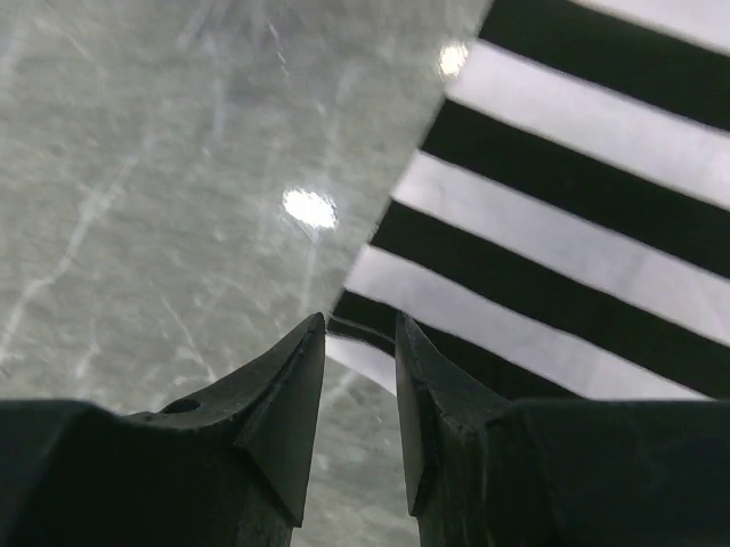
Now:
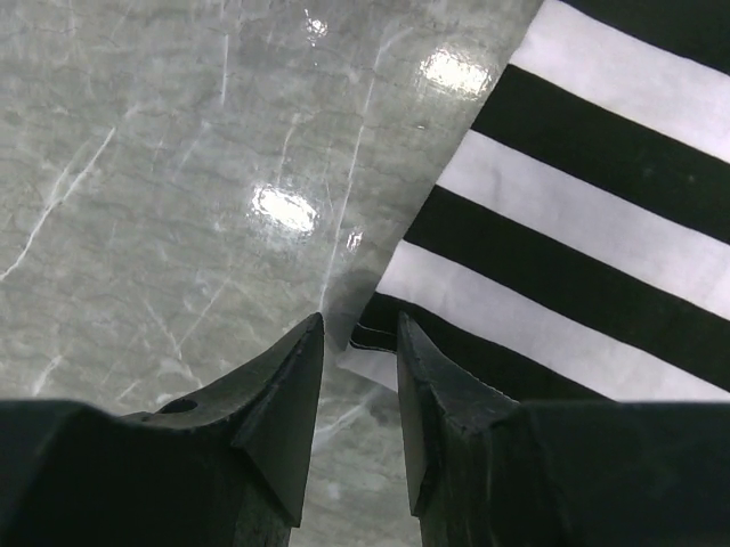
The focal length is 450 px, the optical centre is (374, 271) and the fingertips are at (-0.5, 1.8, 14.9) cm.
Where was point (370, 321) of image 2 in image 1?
[342, 314]
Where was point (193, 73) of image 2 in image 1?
[194, 110]
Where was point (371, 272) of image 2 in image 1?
[344, 273]
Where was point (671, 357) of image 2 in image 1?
[602, 343]
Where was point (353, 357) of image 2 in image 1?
[331, 346]
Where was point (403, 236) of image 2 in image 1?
[369, 242]
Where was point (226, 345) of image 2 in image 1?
[229, 335]
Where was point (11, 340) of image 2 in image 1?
[59, 332]
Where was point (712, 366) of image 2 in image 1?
[638, 350]
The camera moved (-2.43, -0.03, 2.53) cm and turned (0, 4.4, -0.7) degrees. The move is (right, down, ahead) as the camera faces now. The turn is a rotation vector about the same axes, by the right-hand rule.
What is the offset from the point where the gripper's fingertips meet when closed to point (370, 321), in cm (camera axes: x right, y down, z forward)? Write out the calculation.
In image 1: (342, 314)
Lens distortion: small
Corrected for the turn = (342, 314) rotated by (0, -4.4, 0.7) degrees = (306, 314)
Disparity in x = 306 − 370 = -64 px
Pixels from centre = 306 − 374 = -68 px
Depth = (focal length × move right − pixels from centre × move ahead) / disparity = (450 × (-2.43) − (-68) × 2.53) / (-64) = (-1093.5 − (-172.04)) / (-64) = -921.46 / (-64) = 14.4 cm
Right of the camera = (x − centre x) × depth / focal length = (370 − 374) × 14.4 / 450 = -0.1 cm
Down from the camera = (y − centre y) × depth / focal length = (321 − 271) × 14.4 / 450 = 1.6 cm
Offset = (right, down, depth) − fingertips = (-0.1, 1.6, 14.4) − (-0.5, 1.8, 14.9) = (0.4, -0.2, -0.5) cm
Between the fingers? yes
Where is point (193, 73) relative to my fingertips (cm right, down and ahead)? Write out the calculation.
In image 1: (194, 110)
Lens distortion: small
Corrected for the turn = (194, 110) rotated by (0, -4.4, 0.7) degrees = (155, 102)
Disparity in x = 155 − 193 = -38 px
Pixels from centre = 155 − 374 = -219 px
Depth = (focal length × move right − pixels from centre × move ahead) / disparity = (450 × (-2.43) − (-219) × 2.53) / (-38) = (-1093.5 − (-554.07)) / (-38) = -539.43 / (-38) = 14.2 cm
Right of the camera = (x − centre x) × depth / focal length = (193 − 374) × 14.2 / 450 = -5.7 cm
Down from the camera = (y − centre y) × depth / focal length = (73 − 271) × 14.2 / 450 = -6.2 cm
Offset = (right, down, depth) − fingertips = (-5.7, -6.2, 14.2) − (-0.5, 1.8, 14.9) = (-5.2, -8.0, -0.7) cm
Between the fingers? no
